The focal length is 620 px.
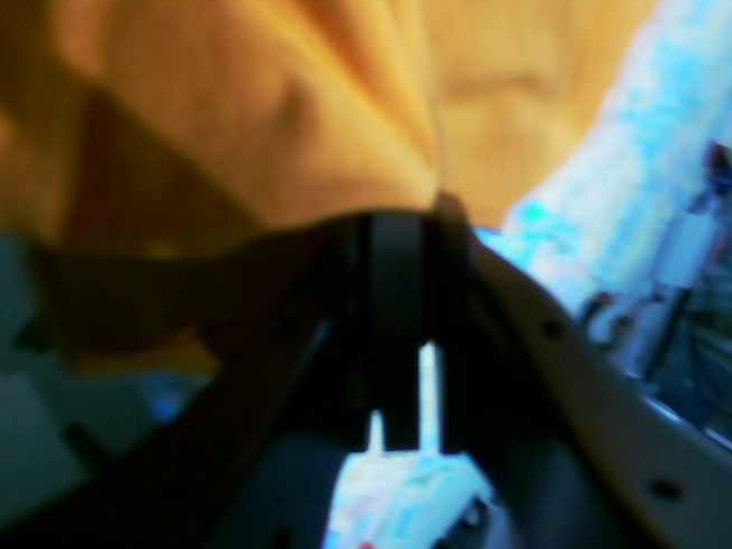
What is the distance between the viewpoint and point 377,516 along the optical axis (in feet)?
1.15

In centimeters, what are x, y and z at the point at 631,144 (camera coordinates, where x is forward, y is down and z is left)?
(36.7, -8.0, -16.3)

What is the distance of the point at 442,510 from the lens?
0.45 meters

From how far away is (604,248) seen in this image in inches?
17.36

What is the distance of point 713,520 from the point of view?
53 mm

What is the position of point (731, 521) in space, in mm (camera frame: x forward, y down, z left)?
(53, 22, -33)

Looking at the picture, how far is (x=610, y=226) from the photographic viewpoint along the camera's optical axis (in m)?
0.42

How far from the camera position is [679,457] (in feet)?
0.20

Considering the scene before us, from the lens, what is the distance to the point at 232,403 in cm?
7.1

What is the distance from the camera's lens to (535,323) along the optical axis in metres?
0.08

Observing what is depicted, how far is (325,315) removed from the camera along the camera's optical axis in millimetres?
87

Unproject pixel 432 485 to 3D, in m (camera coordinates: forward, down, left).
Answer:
(0.401, 0.138, -0.044)
